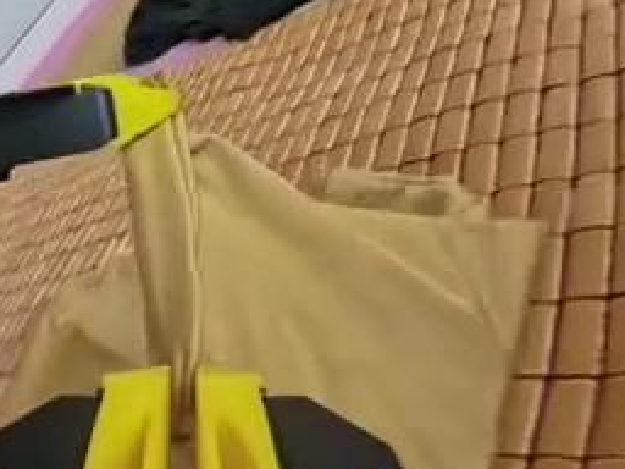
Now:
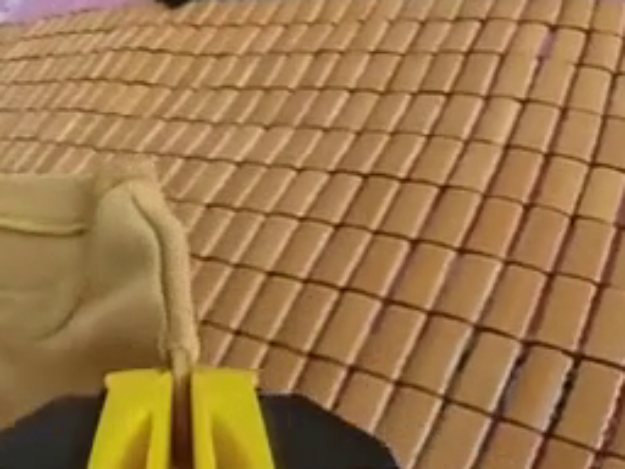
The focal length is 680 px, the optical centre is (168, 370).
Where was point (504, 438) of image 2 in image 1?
[590, 138]
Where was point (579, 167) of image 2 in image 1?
[575, 3]
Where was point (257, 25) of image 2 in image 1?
[317, 23]
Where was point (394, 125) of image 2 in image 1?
[440, 28]
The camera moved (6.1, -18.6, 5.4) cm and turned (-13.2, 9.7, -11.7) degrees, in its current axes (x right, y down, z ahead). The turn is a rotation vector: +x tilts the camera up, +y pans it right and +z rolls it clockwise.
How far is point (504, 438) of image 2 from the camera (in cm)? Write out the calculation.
Same point in image 1: (590, 138)
Lens distortion: too large to triangulate
Depth by eye ~ 27.1 cm
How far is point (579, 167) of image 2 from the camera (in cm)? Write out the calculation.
Same point in image 1: (575, 3)
Lens distortion: too large to triangulate
Depth by eye ~ 31.6 cm
